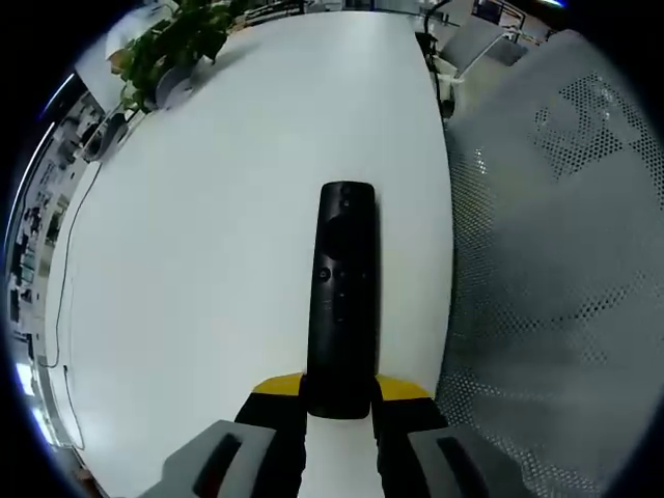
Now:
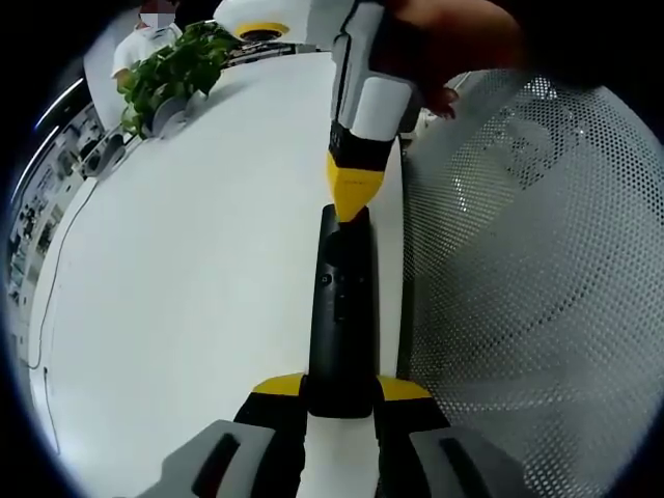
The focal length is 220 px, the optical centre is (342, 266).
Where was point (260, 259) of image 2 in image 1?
[295, 245]
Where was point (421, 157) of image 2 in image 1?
[463, 128]
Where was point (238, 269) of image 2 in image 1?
[269, 257]
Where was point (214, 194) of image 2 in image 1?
[231, 169]
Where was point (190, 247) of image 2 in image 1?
[210, 233]
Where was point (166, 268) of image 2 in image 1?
[184, 259]
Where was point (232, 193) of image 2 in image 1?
[253, 167]
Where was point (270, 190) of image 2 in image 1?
[297, 162]
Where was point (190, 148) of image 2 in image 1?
[197, 121]
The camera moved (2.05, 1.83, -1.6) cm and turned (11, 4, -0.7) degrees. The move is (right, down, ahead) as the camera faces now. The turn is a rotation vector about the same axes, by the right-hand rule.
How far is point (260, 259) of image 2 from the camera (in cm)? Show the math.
Same point in image 1: (295, 245)
Lens distortion: small
With the camera's turn undone = (295, 245) rotated by (-11, -4, 0.7) degrees = (279, 287)
Parallax in y = 287 - 259 = 28 px
Pixels from centre = 287 - 266 = 21 px
Depth = (focal length · move down - pixels from centre · move ahead) / parallax = (220 · 1.83 - 21 · (-1.6)) / 28 = (402.6 - (-33.6)) / 28 = 436.2 / 28 = 15.6 cm
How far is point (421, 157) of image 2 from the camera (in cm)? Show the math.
Same point in image 1: (463, 128)
Lens distortion: too large to triangulate
Estimated depth ≈ 19.3 cm
